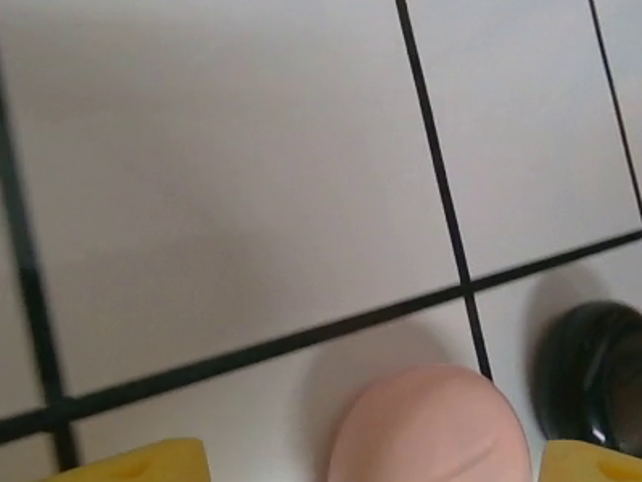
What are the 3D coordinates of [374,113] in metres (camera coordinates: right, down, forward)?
(0.013, -0.031, 0.153)

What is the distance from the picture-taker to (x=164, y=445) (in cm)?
9.2

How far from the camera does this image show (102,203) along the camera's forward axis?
11.3 centimetres

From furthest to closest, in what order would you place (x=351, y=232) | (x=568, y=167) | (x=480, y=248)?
(x=568, y=167)
(x=480, y=248)
(x=351, y=232)

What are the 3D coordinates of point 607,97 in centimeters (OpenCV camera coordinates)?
(10.2, -5.1, 22.0)

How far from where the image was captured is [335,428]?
0.435 ft

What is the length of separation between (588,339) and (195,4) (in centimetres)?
12.5

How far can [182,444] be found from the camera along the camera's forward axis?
0.305ft

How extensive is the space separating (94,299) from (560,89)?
0.526 feet

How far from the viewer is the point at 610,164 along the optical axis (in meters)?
0.213

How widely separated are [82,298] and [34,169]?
0.074 ft

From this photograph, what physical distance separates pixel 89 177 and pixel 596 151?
16.5 cm

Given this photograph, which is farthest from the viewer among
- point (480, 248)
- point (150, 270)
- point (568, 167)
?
point (568, 167)

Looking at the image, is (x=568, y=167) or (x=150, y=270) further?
(x=568, y=167)

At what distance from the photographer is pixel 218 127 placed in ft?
0.421

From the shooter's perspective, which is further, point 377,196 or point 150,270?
point 377,196

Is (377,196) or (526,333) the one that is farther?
(526,333)

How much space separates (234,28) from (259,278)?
0.173 feet

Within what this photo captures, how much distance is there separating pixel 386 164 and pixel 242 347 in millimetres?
58

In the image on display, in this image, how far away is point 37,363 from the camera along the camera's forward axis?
103 millimetres

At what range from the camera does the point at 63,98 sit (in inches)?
4.41

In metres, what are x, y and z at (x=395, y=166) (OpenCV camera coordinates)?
(0.018, -0.018, 0.154)

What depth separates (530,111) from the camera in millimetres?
191
